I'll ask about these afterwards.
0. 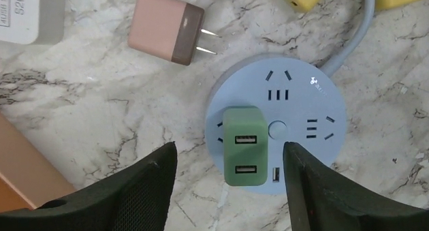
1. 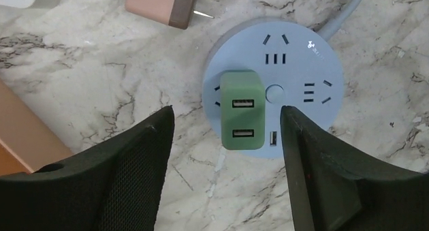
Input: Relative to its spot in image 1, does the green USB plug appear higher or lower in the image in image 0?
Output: lower
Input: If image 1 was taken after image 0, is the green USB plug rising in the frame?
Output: yes
